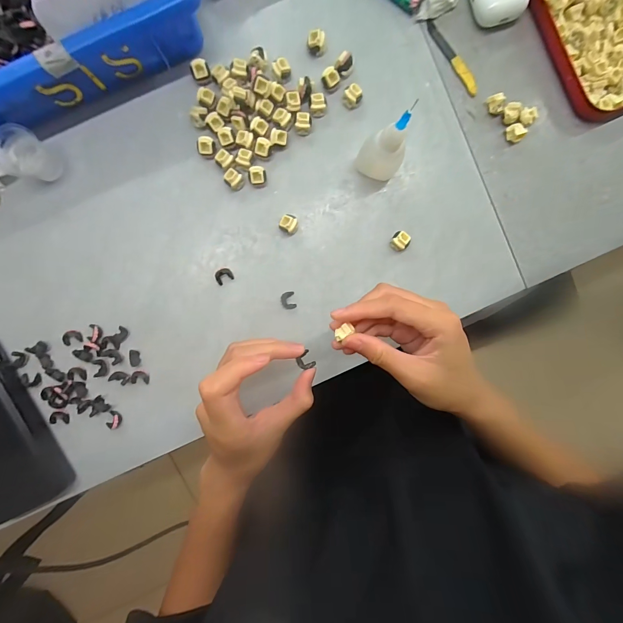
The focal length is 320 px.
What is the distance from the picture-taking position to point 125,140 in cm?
29.0

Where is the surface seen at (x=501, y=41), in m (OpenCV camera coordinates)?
(0.173, -0.247, 0.290)

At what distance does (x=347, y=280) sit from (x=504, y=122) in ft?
0.674

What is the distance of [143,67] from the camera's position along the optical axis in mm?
268

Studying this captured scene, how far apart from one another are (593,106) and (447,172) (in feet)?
0.442

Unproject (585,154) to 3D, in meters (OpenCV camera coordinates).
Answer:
(0.263, -0.150, 0.305)

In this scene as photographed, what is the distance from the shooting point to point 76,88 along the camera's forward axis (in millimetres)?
266

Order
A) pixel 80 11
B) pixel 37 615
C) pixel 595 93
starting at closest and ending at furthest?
pixel 80 11 → pixel 595 93 → pixel 37 615

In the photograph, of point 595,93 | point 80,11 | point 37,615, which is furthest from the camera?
point 37,615

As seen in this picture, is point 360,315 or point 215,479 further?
point 215,479

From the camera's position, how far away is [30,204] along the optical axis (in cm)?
28.7

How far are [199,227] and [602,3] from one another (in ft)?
1.326

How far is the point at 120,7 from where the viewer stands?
0.222 meters

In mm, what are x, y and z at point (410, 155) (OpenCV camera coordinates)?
(92, -146, 296)

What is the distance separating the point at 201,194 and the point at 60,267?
14.7cm

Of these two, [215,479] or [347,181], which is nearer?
[215,479]

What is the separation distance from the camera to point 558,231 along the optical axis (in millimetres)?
307

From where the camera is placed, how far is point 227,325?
300 millimetres

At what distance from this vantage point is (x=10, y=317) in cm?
29.2

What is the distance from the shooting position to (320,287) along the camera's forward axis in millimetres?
301

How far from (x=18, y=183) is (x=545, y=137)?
48.6cm

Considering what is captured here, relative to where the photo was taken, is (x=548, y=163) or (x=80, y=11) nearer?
(x=80, y=11)

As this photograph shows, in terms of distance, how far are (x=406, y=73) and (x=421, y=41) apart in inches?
1.21
